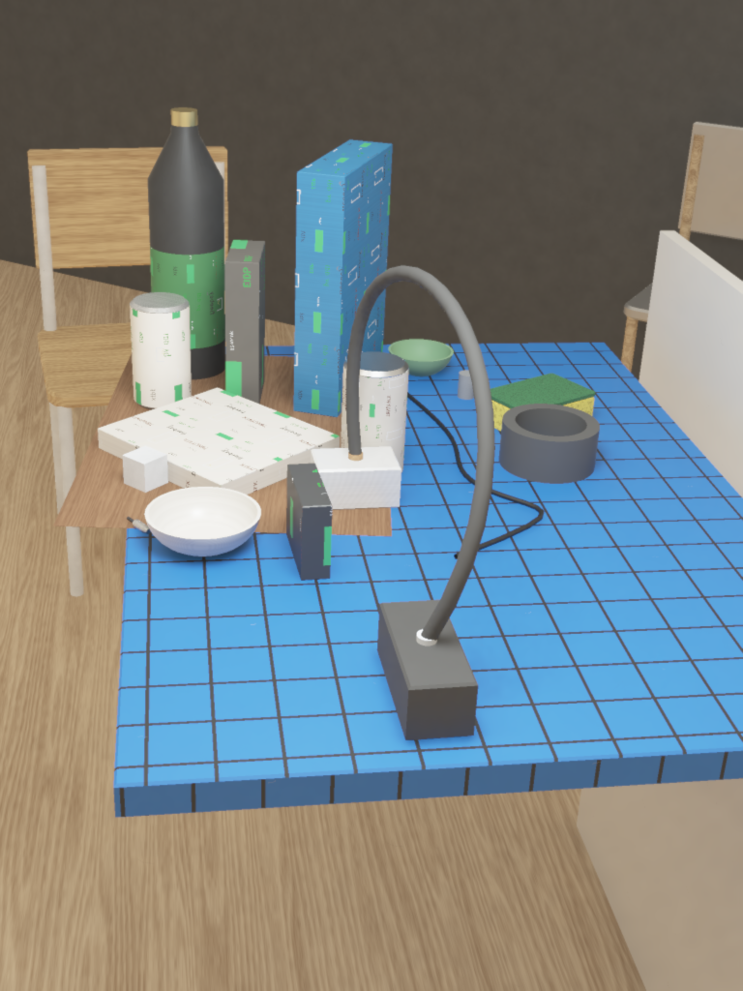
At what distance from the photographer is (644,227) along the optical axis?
366.5 cm

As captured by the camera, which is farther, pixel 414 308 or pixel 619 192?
pixel 414 308

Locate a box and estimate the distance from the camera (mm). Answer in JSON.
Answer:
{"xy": [219, 440], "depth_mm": 1354}

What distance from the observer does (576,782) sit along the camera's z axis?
0.946 metres

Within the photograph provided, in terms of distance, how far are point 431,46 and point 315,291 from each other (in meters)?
2.593

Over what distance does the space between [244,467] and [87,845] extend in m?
1.017

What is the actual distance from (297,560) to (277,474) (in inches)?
7.15

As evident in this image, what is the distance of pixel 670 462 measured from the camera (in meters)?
1.412

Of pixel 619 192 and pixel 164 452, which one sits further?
pixel 619 192

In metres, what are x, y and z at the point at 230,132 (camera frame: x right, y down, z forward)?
(-0.458, -1.182, 4.213)

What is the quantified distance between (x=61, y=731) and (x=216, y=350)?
102.9 cm

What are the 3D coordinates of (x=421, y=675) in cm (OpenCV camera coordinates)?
(3.6, 13.0, 93.8)

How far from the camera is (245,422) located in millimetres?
1400

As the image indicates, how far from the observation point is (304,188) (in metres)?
1.380

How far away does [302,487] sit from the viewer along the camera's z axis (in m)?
1.149

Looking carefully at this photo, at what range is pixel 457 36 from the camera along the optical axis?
3.723 meters

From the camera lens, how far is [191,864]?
203.3 centimetres

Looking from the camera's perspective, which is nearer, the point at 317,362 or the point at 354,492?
the point at 354,492
